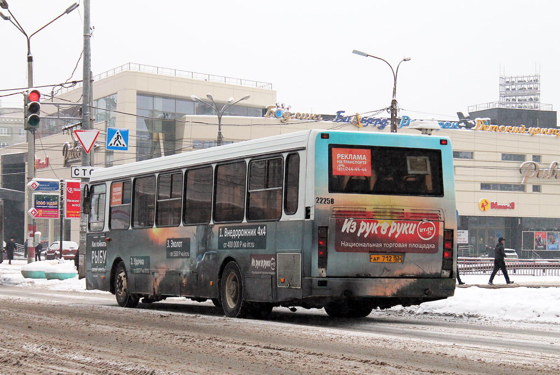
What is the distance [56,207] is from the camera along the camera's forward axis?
3628 centimetres

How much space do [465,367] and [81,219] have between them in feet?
50.2

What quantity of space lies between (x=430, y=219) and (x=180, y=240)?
16.5 ft

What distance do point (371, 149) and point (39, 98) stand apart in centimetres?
1267

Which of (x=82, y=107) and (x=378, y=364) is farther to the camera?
(x=82, y=107)

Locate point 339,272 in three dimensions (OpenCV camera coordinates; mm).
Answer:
(877, 1241, 11367)

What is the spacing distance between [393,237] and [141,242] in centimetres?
628

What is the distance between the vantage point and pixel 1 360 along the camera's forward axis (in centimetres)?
792

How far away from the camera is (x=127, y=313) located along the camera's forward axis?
45.8 feet

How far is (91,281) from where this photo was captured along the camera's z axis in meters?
18.0

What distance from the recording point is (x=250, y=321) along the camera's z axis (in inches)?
480

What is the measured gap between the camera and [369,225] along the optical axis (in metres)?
11.5

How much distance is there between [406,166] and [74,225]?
2469 inches

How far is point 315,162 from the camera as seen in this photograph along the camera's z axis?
37.1 ft

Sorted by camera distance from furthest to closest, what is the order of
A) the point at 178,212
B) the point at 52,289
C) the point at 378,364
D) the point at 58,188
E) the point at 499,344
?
the point at 58,188
the point at 52,289
the point at 178,212
the point at 499,344
the point at 378,364

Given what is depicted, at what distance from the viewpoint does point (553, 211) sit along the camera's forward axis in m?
75.6

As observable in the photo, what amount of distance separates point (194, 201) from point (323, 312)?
3430 millimetres

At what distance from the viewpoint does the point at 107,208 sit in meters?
17.4

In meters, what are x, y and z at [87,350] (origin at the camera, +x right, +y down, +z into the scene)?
(-2.12, 1.79, 8.58)

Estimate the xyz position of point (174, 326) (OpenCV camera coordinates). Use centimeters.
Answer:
(-152, 200, 1118)

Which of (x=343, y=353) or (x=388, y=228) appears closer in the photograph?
(x=343, y=353)

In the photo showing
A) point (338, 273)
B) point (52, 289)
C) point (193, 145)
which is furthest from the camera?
point (193, 145)

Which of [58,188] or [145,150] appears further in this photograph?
[145,150]
